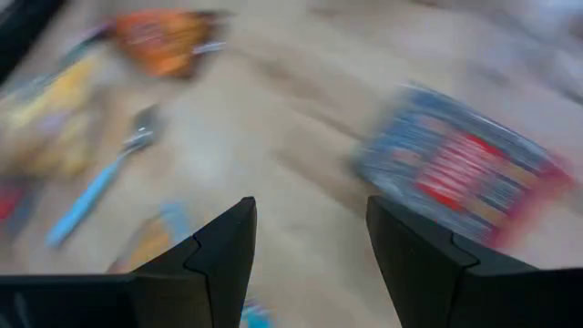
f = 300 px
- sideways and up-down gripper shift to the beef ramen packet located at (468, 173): 75 mm right, 1 mm up
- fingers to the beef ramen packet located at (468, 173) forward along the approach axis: 35 mm
